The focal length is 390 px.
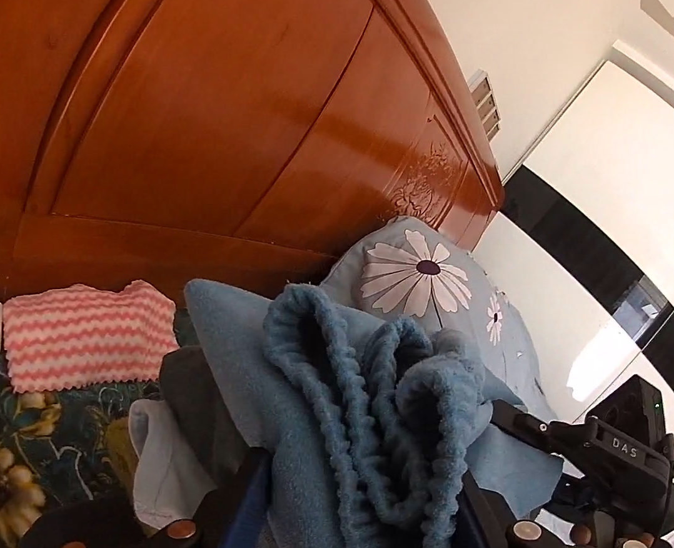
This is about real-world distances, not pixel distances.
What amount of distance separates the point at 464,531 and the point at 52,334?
359 millimetres

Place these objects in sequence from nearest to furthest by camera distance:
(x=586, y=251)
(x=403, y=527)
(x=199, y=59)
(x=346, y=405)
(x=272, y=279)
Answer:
(x=403, y=527), (x=346, y=405), (x=199, y=59), (x=272, y=279), (x=586, y=251)

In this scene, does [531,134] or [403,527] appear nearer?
[403,527]

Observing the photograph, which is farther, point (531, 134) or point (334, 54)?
point (531, 134)

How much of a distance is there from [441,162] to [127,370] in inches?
29.61

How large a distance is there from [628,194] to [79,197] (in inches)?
83.31

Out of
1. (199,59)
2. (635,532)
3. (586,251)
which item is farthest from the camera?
(586,251)

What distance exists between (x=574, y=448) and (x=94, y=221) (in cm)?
43.0

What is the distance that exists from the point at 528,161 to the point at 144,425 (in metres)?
2.064

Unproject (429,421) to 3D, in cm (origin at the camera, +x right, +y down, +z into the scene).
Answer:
(2.6, 4.0, 9.7)

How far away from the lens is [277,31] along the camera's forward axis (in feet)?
1.102

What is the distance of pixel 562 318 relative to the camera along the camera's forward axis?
64.01 inches

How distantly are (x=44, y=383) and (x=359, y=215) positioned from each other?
21.68 inches

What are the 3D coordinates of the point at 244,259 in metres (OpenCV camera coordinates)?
(-0.129, -0.023, 0.526)

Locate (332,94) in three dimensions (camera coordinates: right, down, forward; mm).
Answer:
(-7, -234, 456)

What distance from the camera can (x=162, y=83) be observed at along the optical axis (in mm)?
286

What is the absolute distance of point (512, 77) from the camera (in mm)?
1192

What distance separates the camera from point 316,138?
19.01 inches

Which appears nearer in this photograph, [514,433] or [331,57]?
[514,433]

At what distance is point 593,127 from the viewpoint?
1.609 m

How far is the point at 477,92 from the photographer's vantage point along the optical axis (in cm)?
101.7

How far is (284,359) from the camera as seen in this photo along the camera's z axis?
11.5 centimetres

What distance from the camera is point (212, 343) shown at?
0.129 metres
